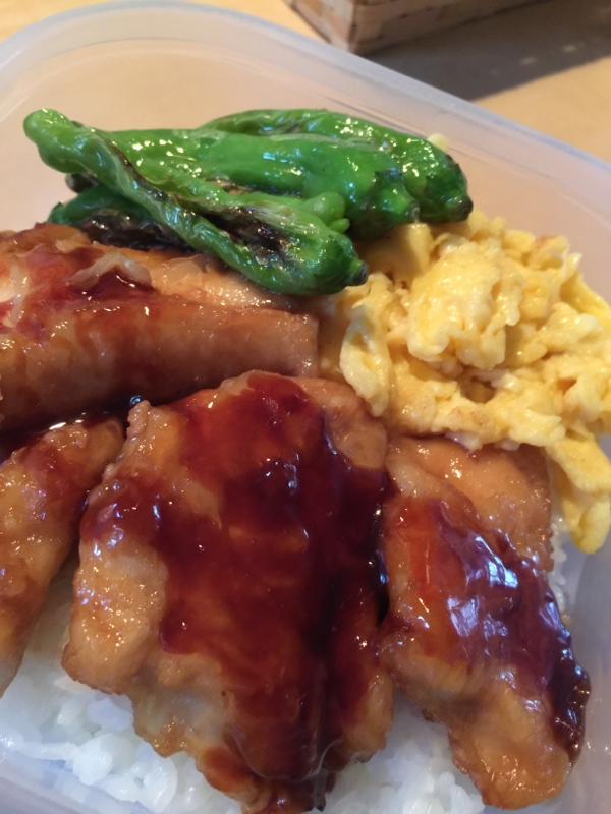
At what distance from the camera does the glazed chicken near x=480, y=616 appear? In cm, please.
15.9 centimeters
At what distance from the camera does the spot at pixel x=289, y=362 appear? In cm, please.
16.7 centimeters
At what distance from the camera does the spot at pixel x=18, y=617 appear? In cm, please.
14.5 centimeters
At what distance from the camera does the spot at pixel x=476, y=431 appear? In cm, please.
17.1 centimeters
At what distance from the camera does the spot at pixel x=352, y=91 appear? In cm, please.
23.6 centimeters
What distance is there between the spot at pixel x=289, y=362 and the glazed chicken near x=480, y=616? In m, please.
0.053 meters
